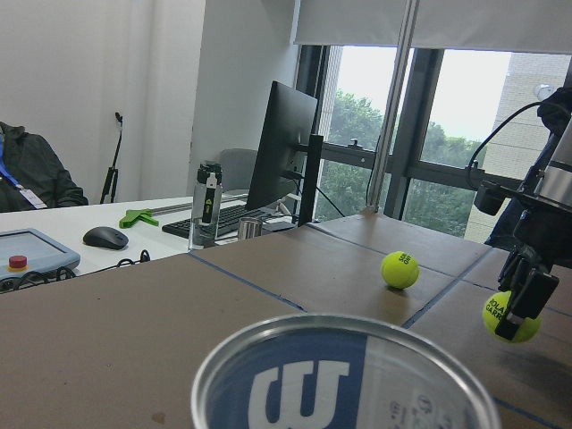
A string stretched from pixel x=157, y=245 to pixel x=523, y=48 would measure 85.3 in.
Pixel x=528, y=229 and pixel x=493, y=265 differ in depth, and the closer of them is pixel x=528, y=229.
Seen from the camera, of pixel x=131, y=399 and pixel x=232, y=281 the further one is pixel x=232, y=281.
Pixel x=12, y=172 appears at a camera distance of 59.4 in.
